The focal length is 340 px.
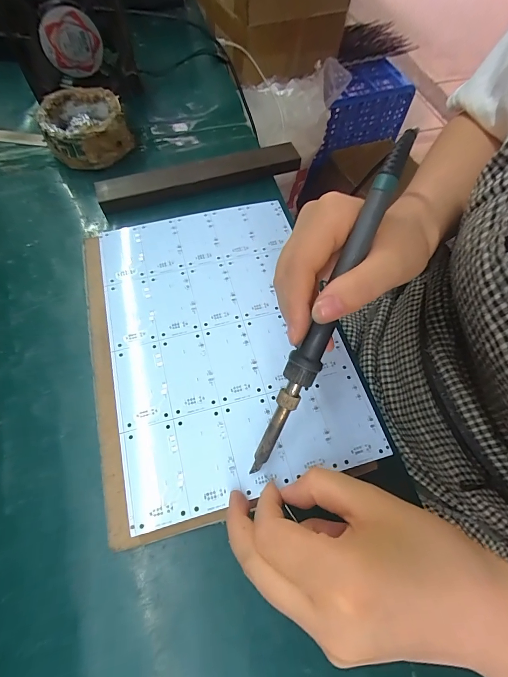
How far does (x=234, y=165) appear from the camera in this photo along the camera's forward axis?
0.349 m

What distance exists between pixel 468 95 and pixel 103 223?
0.343 m

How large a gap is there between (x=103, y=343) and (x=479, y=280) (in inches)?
9.81

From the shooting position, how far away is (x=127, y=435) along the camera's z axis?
0.716 ft

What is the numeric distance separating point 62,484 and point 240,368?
0.140 metres

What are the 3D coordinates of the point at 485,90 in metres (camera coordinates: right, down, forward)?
(0.185, -0.198, 0.269)

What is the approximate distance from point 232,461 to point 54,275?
22.8 centimetres

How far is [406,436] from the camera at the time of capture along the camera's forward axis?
0.330 m

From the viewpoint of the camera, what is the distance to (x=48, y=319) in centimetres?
27.8

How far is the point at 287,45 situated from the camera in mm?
780

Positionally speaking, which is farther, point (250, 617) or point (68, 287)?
point (68, 287)

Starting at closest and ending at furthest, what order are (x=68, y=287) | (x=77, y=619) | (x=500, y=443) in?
(x=77, y=619)
(x=500, y=443)
(x=68, y=287)

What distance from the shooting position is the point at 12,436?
0.769 feet

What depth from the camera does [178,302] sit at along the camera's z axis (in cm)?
26.3

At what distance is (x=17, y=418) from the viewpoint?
24.0 cm

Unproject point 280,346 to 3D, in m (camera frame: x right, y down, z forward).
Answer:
(0.020, 0.006, 0.249)

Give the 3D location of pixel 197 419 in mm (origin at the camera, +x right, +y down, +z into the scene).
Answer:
(-38, 54, 223)

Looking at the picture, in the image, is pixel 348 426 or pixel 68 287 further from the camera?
pixel 68 287

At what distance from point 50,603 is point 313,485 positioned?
167mm

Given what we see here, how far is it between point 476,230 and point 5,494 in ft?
1.109

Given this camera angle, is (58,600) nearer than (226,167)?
Yes

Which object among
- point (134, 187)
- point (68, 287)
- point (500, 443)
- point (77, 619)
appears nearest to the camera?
point (77, 619)

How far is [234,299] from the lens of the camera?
0.266 meters
